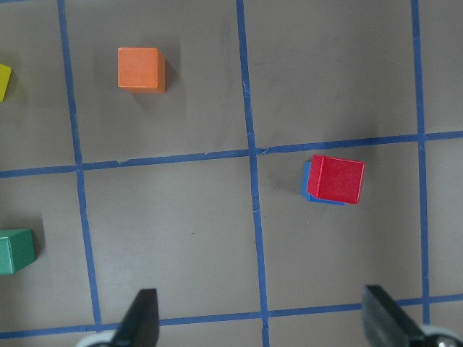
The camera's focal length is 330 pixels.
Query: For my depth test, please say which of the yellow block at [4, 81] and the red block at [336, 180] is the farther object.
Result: yellow block
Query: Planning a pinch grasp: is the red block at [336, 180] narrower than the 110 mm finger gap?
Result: Yes
